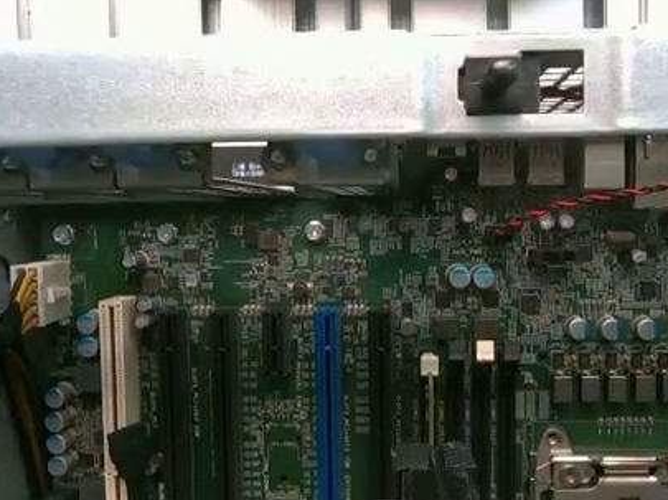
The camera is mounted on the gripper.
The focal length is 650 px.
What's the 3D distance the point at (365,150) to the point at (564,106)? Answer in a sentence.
It comes to 5.1 centimetres.
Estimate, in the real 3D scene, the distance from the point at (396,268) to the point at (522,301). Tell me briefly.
Around 5.0 centimetres, point to point.
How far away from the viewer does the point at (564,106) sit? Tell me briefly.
About 10.0 centimetres from the camera.
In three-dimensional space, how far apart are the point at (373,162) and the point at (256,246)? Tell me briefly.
Roughly 12.3 centimetres.
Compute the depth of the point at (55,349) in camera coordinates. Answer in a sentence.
The camera is 27.0 centimetres from the point at (55,349).
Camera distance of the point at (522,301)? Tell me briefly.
24.7 centimetres from the camera.
